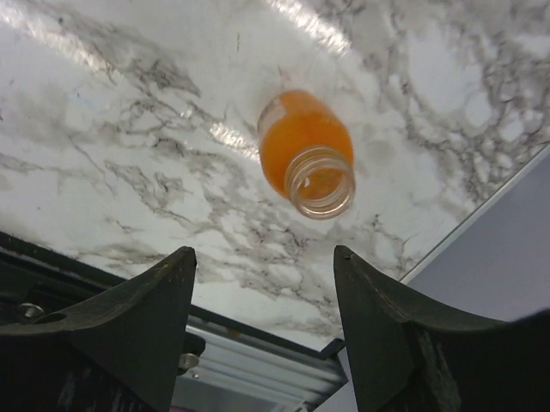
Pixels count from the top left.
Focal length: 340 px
(1) need to line the fingers up with the orange juice bottle at <306, 150>, which way, left or right?
Solution: right
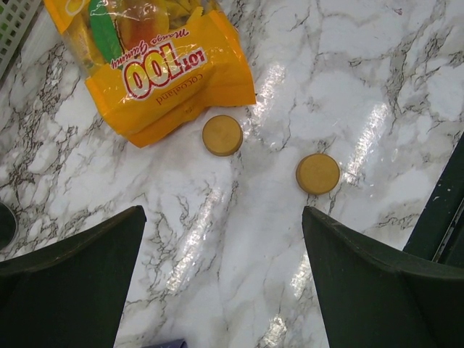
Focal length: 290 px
(2) need to line the fingers up with the orange snack packet at <162, 61>, which way, left or right?
Solution: left
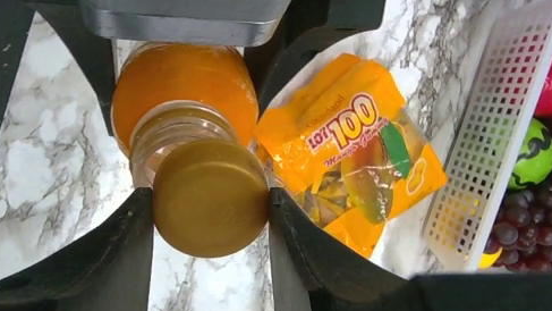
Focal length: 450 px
(3) need to line the fingers up with the yellow snack packet at <355, 161>, which way, left or right?
Solution: right
